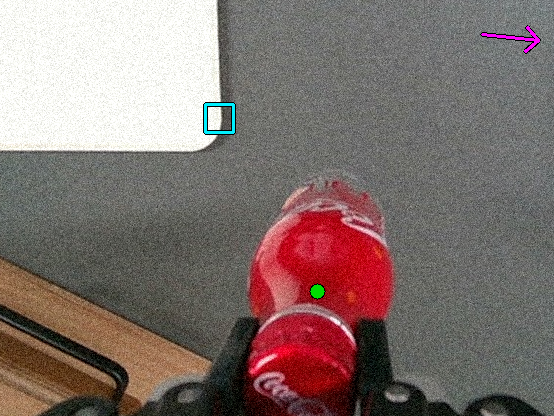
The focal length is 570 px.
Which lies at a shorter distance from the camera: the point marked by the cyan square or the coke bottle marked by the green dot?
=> coke bottle marked by the green dot
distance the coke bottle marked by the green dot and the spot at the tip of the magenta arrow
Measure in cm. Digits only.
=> 48.7
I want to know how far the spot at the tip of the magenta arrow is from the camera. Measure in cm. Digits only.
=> 53.7
